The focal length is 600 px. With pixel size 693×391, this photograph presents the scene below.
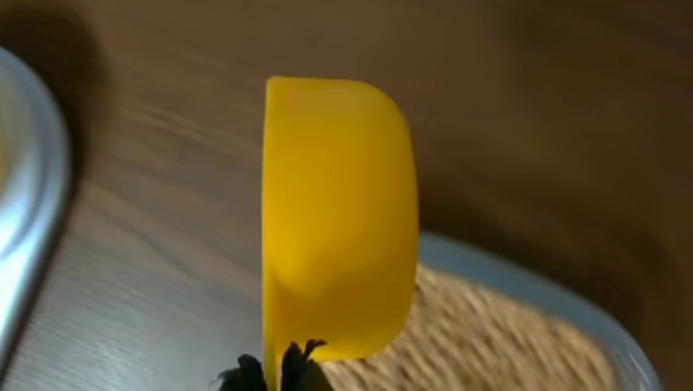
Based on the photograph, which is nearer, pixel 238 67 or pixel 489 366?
pixel 489 366

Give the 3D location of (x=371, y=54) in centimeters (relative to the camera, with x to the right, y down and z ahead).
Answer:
(1.2, -7.9, 33.9)

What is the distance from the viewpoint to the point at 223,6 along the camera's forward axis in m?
0.340

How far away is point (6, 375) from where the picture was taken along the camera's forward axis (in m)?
0.344

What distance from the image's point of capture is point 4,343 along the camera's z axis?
1.074 ft

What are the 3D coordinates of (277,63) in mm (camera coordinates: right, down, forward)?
(-40, -75, 340)

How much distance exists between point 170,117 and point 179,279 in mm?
96

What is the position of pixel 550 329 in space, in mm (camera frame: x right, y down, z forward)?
(90, 60, 286)

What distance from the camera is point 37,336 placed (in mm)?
344

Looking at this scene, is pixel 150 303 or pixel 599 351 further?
pixel 150 303

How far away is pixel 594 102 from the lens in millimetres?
337

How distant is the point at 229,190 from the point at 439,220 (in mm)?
119

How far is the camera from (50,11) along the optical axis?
0.342 meters

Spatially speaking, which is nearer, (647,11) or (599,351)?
(599,351)

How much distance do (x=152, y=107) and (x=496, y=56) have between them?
0.196 metres

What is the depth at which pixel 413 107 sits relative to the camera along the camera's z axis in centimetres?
33.9

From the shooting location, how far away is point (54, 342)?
343mm

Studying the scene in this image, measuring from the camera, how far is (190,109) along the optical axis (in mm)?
341

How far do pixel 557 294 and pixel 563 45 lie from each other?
0.461 ft

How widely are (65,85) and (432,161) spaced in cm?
22.1

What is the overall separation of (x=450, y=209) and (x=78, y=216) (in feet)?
0.713
